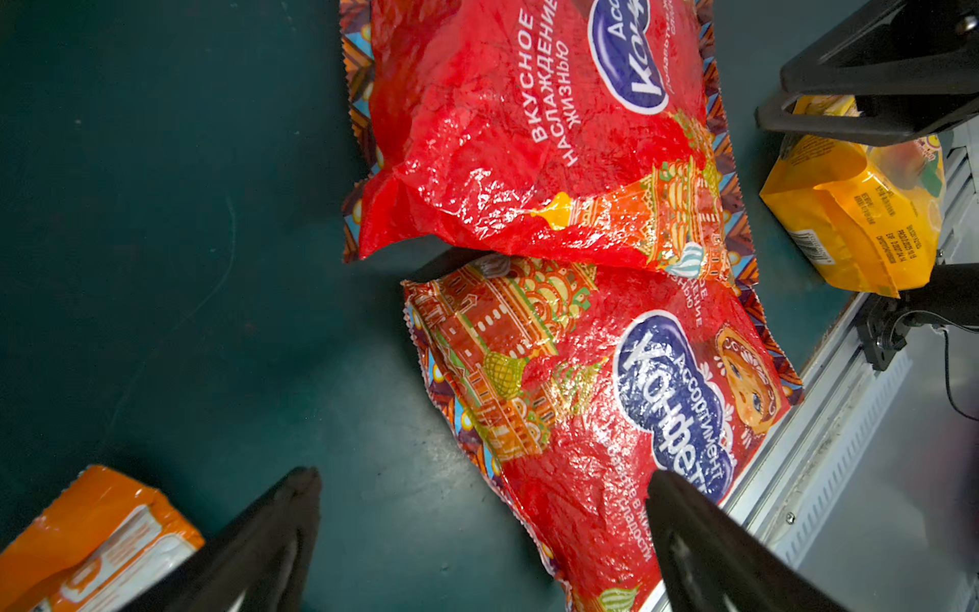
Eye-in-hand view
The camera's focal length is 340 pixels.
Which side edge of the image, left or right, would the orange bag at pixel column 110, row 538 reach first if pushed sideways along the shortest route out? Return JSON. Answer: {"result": "left"}
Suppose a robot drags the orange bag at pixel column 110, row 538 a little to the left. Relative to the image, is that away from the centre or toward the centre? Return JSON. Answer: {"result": "away from the centre"}
